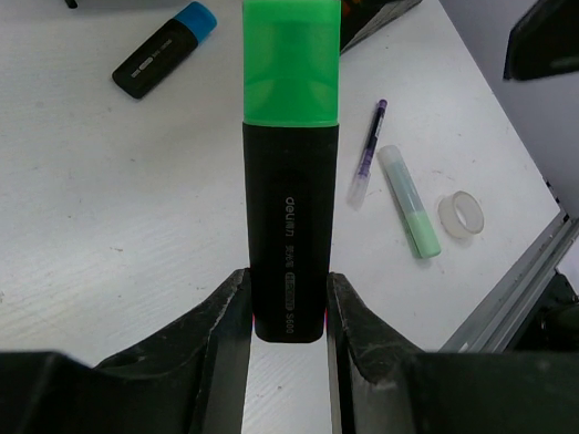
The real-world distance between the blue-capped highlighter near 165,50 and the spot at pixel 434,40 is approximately 41.0 centimetres.
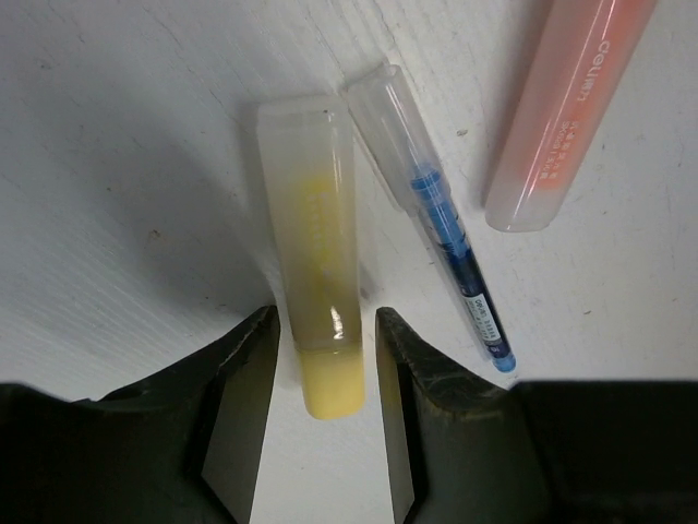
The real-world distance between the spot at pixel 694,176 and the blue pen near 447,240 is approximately 9.6 centimetres.
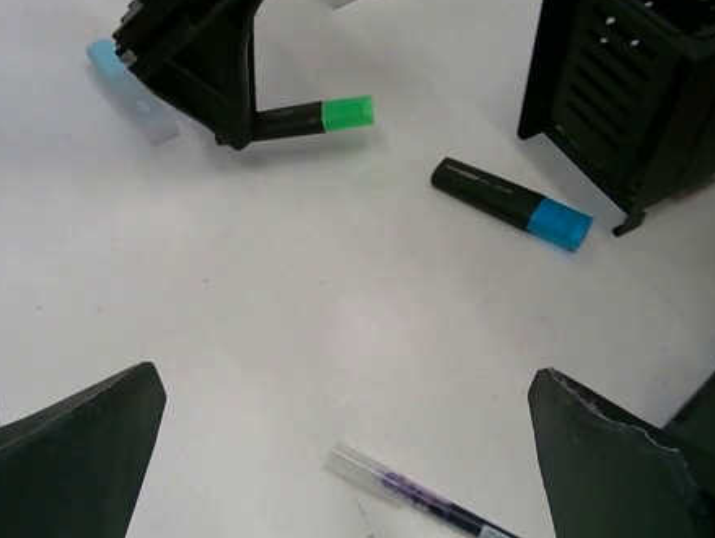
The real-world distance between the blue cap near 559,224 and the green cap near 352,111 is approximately 14.8 centimetres.
